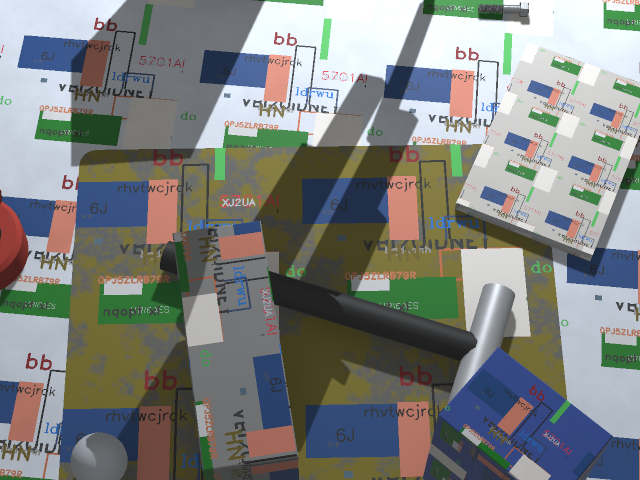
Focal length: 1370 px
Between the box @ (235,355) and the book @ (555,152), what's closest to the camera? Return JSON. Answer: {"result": "box"}
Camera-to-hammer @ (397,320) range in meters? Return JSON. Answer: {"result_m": 1.093}
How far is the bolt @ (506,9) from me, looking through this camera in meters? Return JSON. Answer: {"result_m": 1.245}
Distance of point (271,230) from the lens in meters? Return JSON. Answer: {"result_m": 1.157}
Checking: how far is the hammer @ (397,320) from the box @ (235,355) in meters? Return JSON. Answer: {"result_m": 0.251}
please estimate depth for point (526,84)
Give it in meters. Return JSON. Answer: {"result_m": 1.206}
